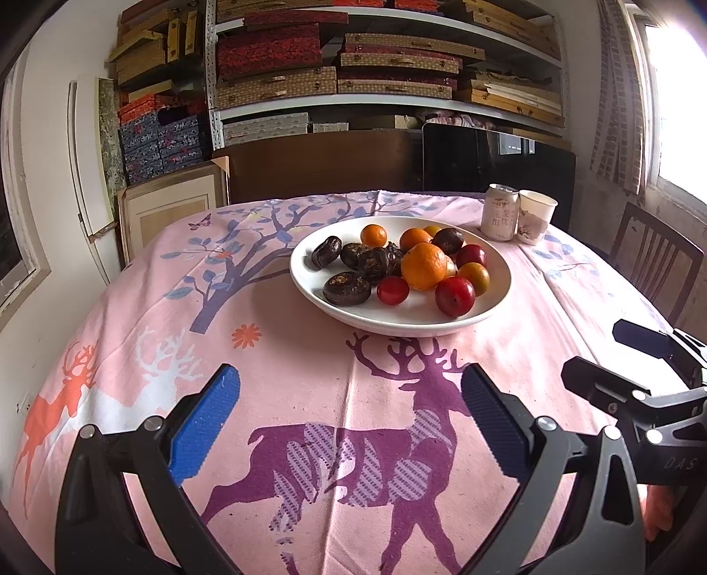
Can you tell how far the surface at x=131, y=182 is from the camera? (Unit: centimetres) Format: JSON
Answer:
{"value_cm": 104.5}
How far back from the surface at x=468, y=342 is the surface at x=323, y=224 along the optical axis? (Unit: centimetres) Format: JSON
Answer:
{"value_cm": 24.4}
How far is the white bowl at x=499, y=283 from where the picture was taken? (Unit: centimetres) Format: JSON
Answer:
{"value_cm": 27.0}
